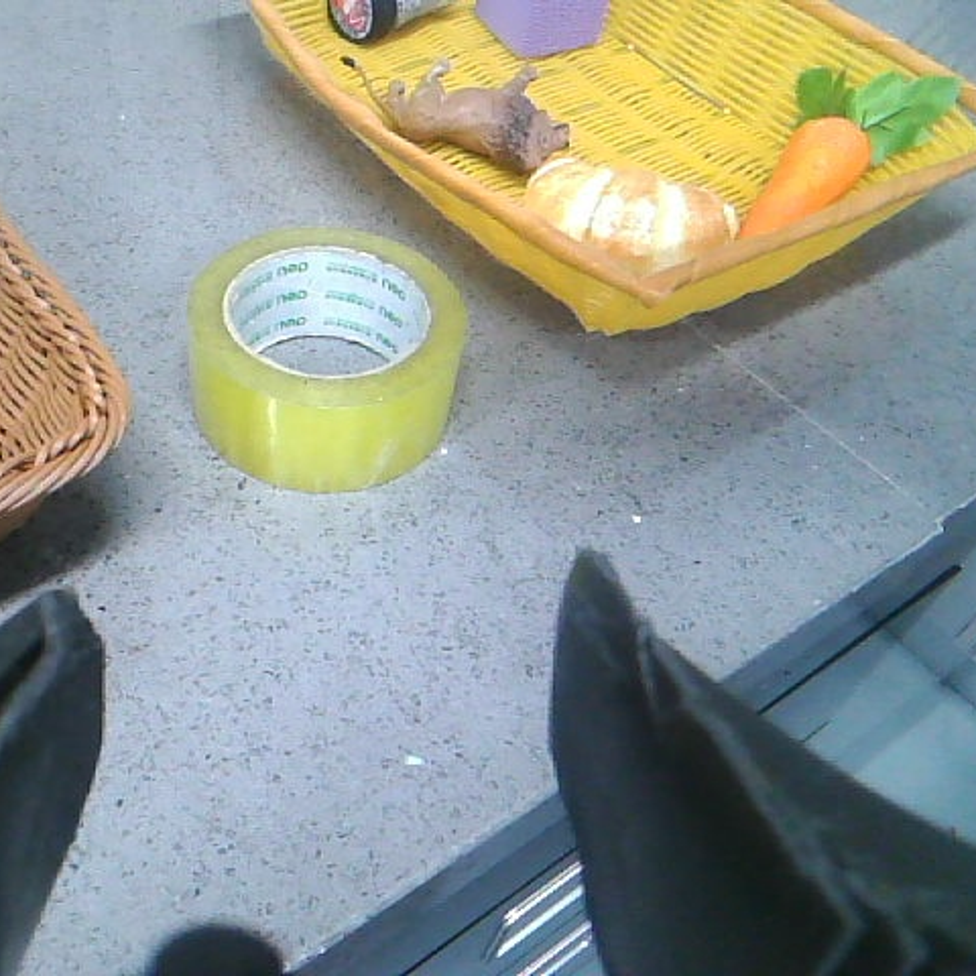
Query: Which side of the image has the yellow tape roll at (301, 432) in it, left or right?
Result: left
Query: The yellow basket at (682, 92) should sit in the middle of the final image. Adding canvas is not allowed, only trimming: which side, right or left?
Result: left
Query: If the yellow tape roll at (301, 432) were slid straight up to the top edge of the photo, would it still be in the left half?
Result: yes
